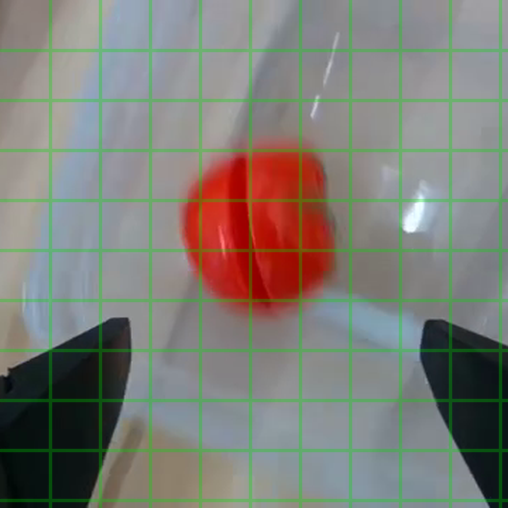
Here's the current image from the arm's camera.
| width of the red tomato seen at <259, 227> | 52 millimeters |
